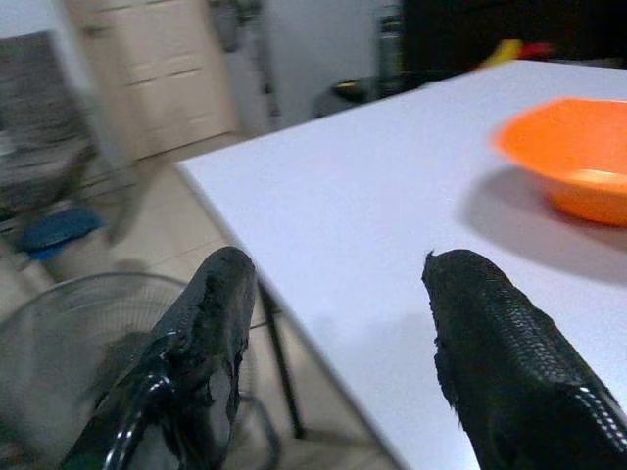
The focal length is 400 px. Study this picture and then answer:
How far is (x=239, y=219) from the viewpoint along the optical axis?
0.391 m

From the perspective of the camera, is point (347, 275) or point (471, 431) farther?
point (347, 275)

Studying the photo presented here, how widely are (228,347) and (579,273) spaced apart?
270 mm

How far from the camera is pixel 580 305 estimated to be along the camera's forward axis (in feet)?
0.791

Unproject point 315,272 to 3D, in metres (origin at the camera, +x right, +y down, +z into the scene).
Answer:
(0.002, 0.031, 0.305)

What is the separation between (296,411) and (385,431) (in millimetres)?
732

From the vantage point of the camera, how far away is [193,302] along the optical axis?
0.240 feet

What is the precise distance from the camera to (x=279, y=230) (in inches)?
14.32

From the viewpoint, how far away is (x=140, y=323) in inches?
28.34

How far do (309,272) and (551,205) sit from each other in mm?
208

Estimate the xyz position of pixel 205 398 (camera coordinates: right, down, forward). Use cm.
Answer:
(-1.7, 2.6, 6.3)

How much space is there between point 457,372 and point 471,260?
2.3 centimetres

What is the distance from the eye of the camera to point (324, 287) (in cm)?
28.9

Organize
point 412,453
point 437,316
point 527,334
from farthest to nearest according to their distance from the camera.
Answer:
point 412,453 → point 437,316 → point 527,334

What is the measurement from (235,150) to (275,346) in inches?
13.56

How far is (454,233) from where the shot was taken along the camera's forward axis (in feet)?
1.046

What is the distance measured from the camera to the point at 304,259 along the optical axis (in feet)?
1.053

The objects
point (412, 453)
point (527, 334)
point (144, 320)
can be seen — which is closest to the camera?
point (527, 334)

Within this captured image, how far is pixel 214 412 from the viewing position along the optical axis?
65mm

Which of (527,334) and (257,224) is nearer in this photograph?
(527,334)

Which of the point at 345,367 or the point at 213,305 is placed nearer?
the point at 213,305

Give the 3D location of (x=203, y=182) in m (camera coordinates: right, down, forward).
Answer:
(-0.131, -0.060, 0.474)

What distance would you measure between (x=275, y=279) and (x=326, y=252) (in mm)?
49
